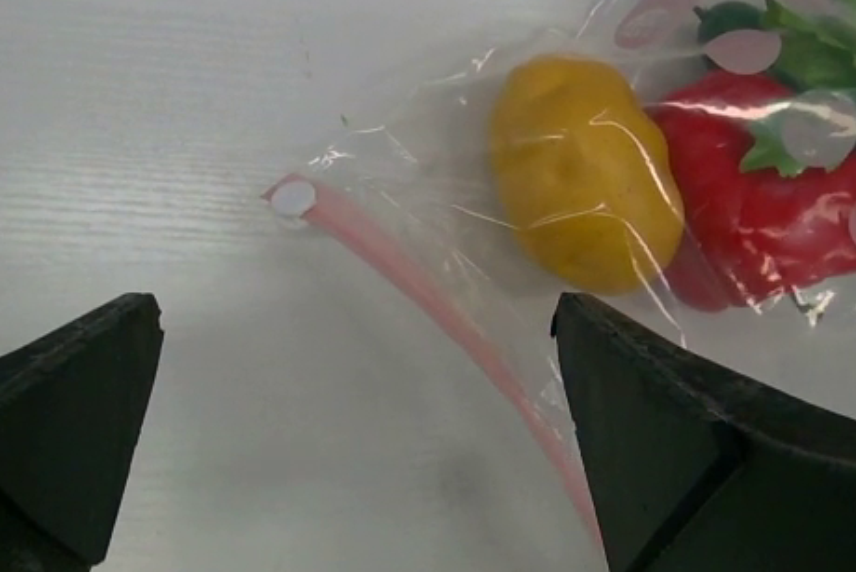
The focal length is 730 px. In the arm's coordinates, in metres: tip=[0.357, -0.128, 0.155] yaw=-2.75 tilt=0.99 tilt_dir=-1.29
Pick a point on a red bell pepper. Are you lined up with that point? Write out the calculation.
Red bell pepper: at (765, 231)
Where the gripper would land, going straight down: (310, 301)
Offset right in the picture ≈ 0.153 m
Offset up in the picture ≈ 0.024 m
Picture right, in the arm's axes = (cos(yaw), sin(yaw)) = (cos(-2.75), sin(-2.75)) = (-0.924, -0.382)
Picture up, in the arm's axes = (-sin(yaw), cos(yaw)) = (0.382, -0.924)
Move = offset right × picture right + offset up × picture up = 0.153 × (-0.924, -0.382) + 0.024 × (0.382, -0.924) = (-0.132, -0.081) m
Goal = tip + move = (0.357, -0.128) + (-0.132, -0.081) = (0.225, -0.209) m
Length of the move = √((-0.132)² + (-0.081)²) = 0.155 m
Lined up (within 0.02 m)? 0.155 ≥ 0.02, so no
